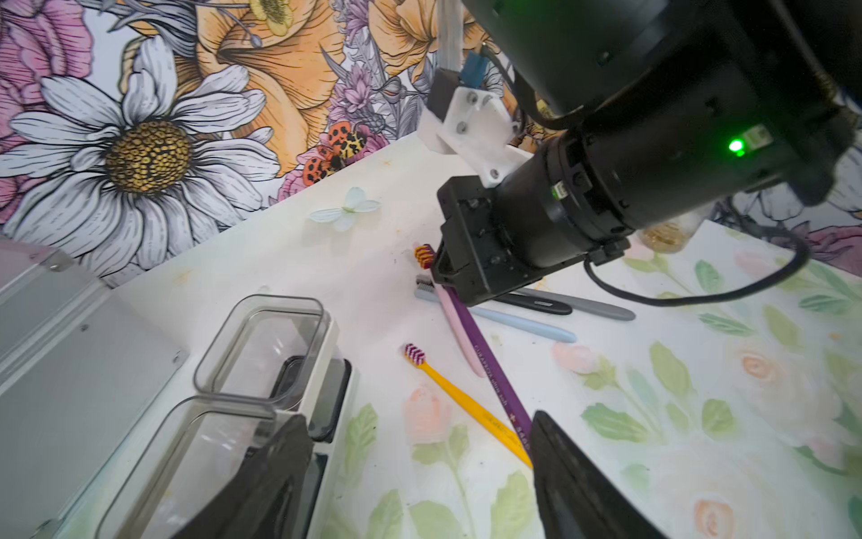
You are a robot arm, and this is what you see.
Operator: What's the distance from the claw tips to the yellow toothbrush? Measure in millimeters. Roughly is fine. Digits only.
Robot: 218
